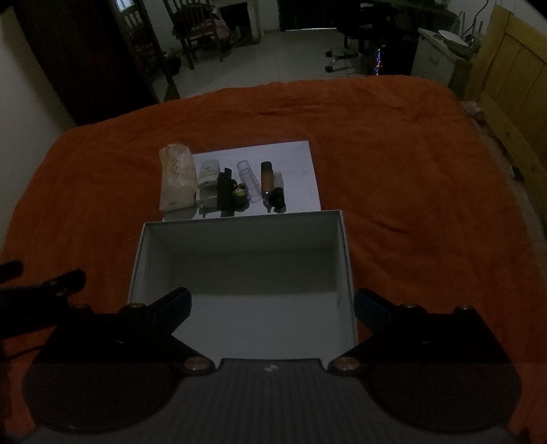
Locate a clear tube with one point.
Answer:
[249, 178]

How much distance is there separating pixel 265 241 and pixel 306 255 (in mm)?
87

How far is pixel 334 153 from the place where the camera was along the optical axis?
64.1 centimetres

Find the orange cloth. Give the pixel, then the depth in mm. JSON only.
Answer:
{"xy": [410, 170], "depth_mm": 583}

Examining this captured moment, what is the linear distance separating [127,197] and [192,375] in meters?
0.769

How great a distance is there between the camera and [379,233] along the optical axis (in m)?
0.517

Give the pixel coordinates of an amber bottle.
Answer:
(266, 177)

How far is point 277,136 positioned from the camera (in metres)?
0.698

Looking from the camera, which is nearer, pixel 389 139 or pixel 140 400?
pixel 140 400

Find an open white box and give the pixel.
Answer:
[150, 245]

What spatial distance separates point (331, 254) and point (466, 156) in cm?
54.4

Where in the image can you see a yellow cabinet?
(512, 75)

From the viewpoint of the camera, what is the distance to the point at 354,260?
49.8 cm

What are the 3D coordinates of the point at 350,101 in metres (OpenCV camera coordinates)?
(0.239, -0.445, 0.737)

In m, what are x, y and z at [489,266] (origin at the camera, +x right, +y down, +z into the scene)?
(0.490, 0.074, 0.436)

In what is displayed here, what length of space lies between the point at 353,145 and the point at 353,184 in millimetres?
140

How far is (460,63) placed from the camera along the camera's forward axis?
0.647 m

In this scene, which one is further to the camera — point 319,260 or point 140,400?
point 319,260

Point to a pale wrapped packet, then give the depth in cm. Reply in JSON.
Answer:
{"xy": [175, 181], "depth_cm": 52.2}

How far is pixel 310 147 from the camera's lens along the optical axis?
66.1cm

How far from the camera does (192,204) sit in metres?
0.540

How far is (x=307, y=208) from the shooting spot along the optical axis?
544mm
